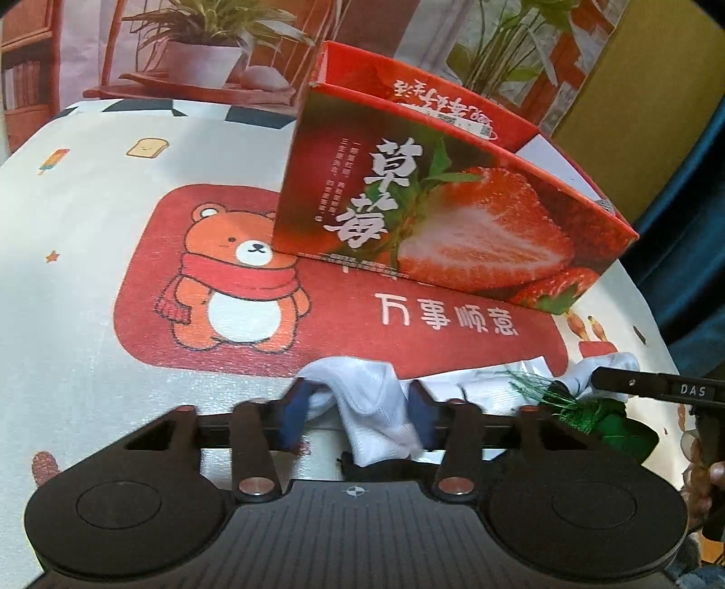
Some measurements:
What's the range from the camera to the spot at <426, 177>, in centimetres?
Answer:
The spot at <426, 177> sits about 19.7 centimetres away.
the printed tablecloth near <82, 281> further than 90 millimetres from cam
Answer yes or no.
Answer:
Yes.
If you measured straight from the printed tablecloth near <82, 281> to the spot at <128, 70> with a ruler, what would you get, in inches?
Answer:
Roughly 20.6 inches in a straight line.
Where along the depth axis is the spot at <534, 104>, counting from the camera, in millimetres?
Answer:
Its depth is about 539 millimetres.
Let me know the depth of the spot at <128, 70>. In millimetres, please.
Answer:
I'd say 397 millimetres.
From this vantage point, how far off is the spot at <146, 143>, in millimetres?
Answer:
Depth: 284 millimetres.
